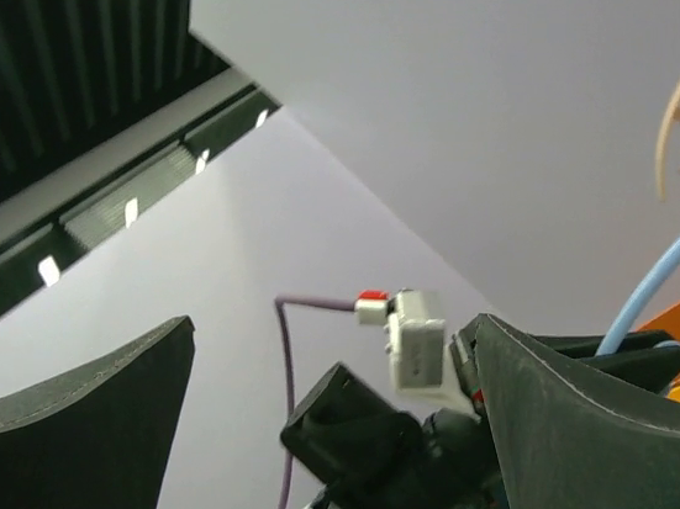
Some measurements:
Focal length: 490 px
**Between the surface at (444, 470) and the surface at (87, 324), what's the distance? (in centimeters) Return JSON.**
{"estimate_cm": 74.4}

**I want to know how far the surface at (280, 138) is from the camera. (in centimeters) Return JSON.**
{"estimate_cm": 109.0}

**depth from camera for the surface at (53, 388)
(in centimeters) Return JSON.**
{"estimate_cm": 9.1}

